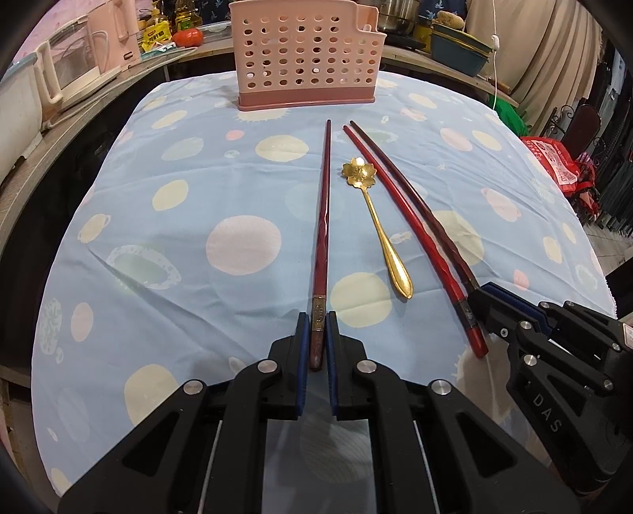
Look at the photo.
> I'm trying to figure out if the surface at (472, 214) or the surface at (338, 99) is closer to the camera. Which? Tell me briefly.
The nearer one is the surface at (472, 214).
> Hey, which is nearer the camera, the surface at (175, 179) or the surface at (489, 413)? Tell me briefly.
Should be the surface at (489, 413).
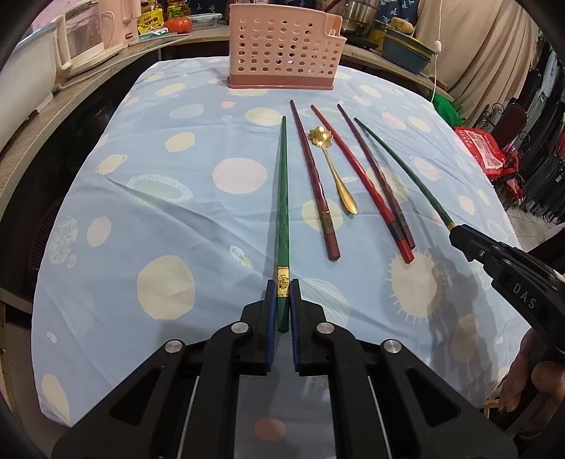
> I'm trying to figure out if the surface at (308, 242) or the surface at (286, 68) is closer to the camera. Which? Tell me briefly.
The nearer one is the surface at (308, 242).
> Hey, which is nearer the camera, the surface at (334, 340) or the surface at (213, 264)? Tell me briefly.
Should be the surface at (334, 340).
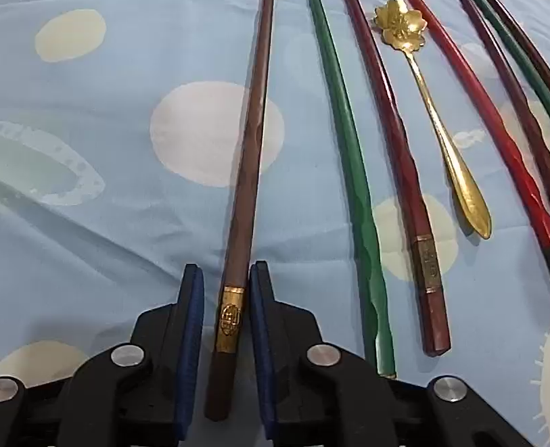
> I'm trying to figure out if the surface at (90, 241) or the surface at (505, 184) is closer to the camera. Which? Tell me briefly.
The nearer one is the surface at (90, 241).
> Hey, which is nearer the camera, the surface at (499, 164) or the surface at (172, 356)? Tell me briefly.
Should be the surface at (172, 356).
